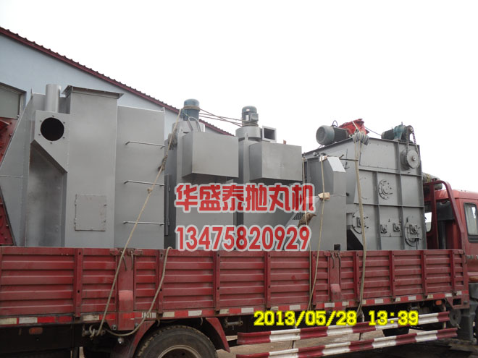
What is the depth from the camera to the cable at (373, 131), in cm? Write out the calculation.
Edge pixels: (365, 127), (381, 135)
Real size across the view ≈ 29.6 cm
Size in pixels = √((381 - 365)² + (135 - 127)²) = 18 px
Focal length ≈ 480 px
Depth = focal length · real size / size in pixels = 480 · 29.6 / 18 = 789.3 cm
